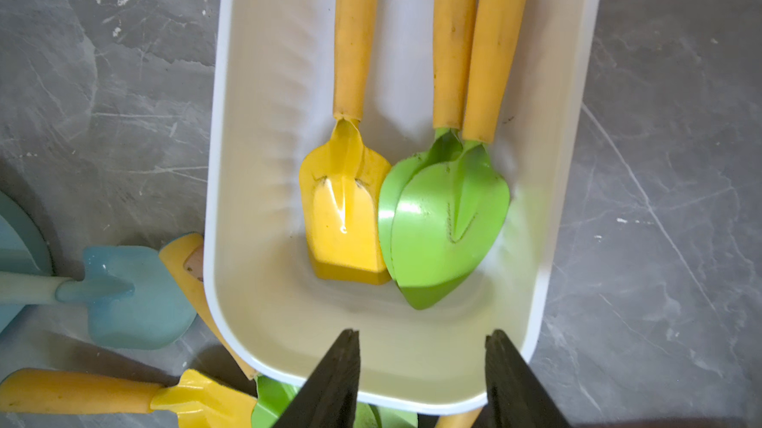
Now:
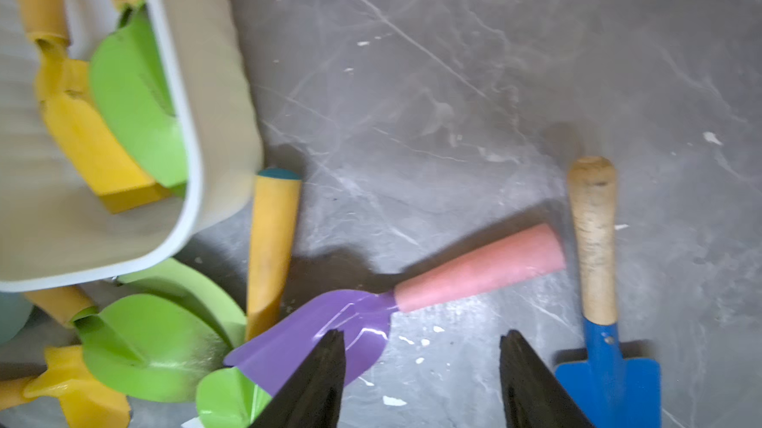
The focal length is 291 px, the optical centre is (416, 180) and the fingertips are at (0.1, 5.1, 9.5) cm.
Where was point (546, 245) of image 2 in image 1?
out of view
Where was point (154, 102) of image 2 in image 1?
[444, 227]
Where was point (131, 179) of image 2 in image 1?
[362, 262]
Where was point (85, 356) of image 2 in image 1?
[254, 411]
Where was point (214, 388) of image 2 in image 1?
out of view
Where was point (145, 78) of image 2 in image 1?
[449, 206]
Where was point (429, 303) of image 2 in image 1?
out of view
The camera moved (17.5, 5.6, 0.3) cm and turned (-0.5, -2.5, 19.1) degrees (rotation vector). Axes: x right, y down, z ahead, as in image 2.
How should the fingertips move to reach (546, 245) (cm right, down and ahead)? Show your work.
In image 1: out of view, so can't triangulate
Estimated depth ≈ 16.0 cm
Right of the camera ≈ 7.1 cm
Down from the camera ≈ 3.3 cm
From the fingertips = (right, down, depth) - fingertips = (7.1, 3.3, 16.0) - (0.1, 5.1, 9.5) = (7.0, -1.8, 6.5) cm
Between the fingers? no
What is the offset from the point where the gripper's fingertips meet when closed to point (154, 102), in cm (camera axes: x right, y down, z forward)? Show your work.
In image 1: (444, 227)
Lens distortion: small
Without the rotation = (444, 227) rotated by (0.5, 2.5, -19.1) degrees = (470, 211)
Shift in x = 470 - 154 = 316 px
Pixels from centre = 470 - 416 = 54 px
Depth = (focal length × move right - pixels from centre × move ahead) / shift = (291 × 17.5 - 54 × 0.3) / 316 = (5092.5 - 16.2) / 316 = 5076.3 / 316 = 16.1 cm
Right of the camera ≈ -14.6 cm
Down from the camera ≈ -4.0 cm
From the fingertips = (right, down, depth) - fingertips = (-14.6, -4.0, 16.1) - (0.1, 5.1, 9.5) = (-14.7, -9.1, 6.6) cm
Between the fingers? no
